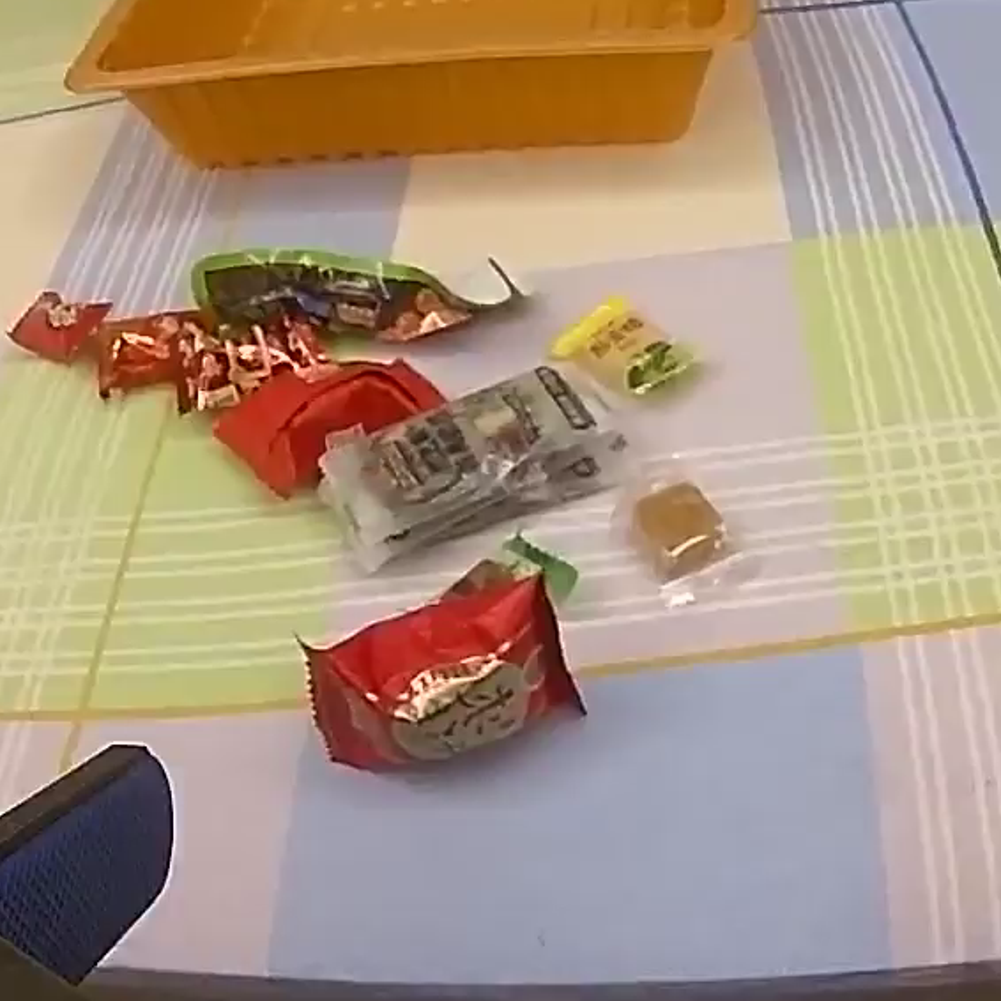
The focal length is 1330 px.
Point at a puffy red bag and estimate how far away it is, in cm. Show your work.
Position in the image: (443, 690)
Edge pixels: (416, 611), (469, 752)
Apparent size = √((469 - 416)² + (752 - 611)²) = 151 px
True size ≈ 3.7 cm
Depth = focal length · true size / apparent size = 1330 · 3.7 / 151 = 32.6 cm
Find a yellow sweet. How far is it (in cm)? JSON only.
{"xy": [628, 349], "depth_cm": 42.1}
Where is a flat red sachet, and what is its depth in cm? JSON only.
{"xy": [328, 416], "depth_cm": 40.0}
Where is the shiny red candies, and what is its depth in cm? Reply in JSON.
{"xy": [151, 345], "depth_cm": 44.2}
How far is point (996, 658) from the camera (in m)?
0.340
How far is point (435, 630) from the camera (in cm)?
31.5
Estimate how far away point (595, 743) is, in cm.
33.6
